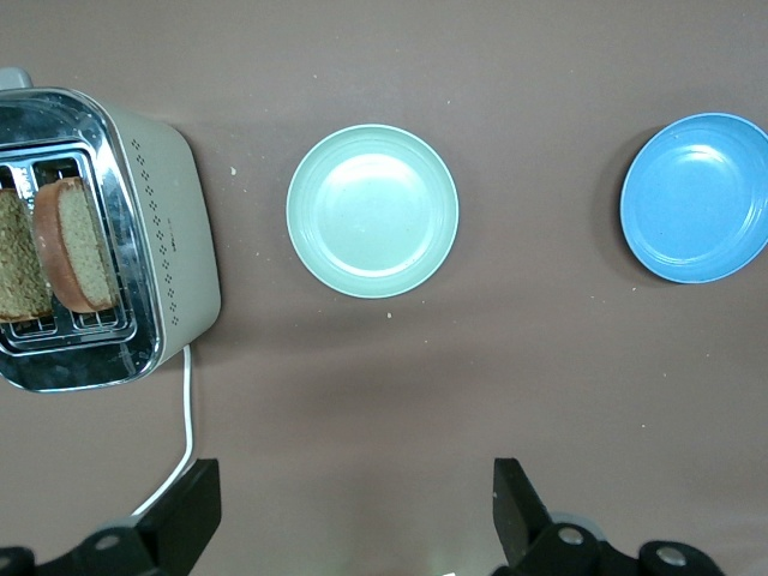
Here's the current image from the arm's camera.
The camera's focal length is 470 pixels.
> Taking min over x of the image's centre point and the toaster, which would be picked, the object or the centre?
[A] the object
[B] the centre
[A] the object
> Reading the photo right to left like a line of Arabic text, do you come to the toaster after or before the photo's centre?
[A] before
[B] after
[B] after
